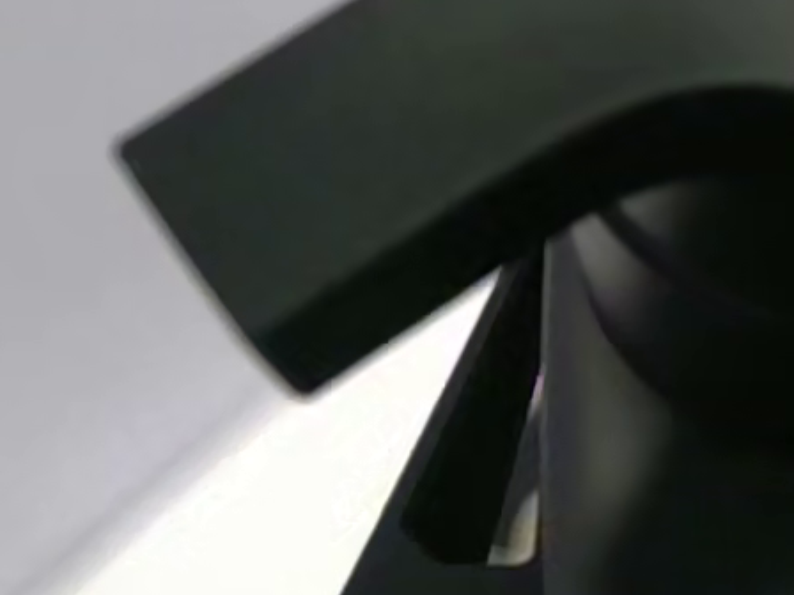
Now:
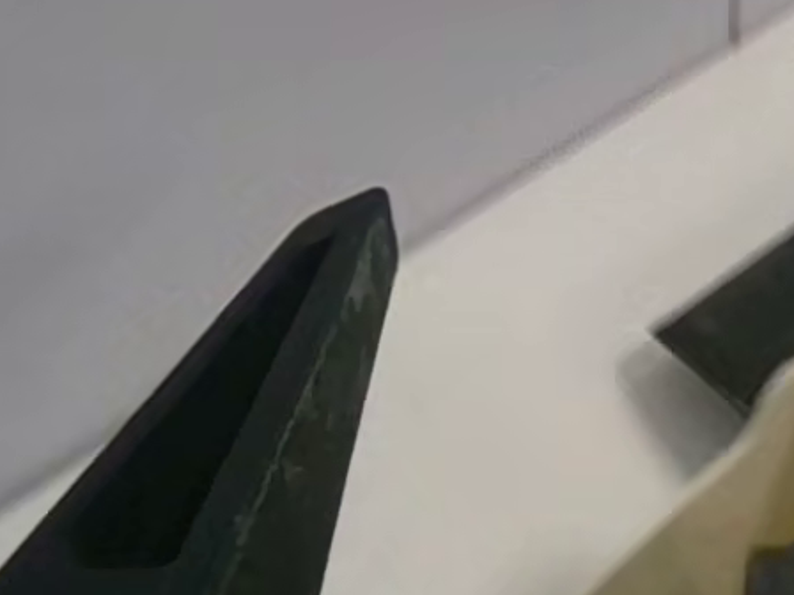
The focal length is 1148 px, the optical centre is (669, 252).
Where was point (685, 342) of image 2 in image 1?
hidden
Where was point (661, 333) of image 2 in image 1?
hidden
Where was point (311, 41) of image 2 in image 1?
[64, 316]
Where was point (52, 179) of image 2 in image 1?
out of view
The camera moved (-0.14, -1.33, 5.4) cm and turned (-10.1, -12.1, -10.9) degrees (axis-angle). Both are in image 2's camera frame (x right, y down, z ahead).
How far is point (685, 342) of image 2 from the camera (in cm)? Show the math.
In image 1: hidden, so can't triangulate
Depth ≈ 36.4 cm
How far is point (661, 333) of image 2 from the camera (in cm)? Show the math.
In image 1: hidden, so can't triangulate
Depth ≈ 36.9 cm
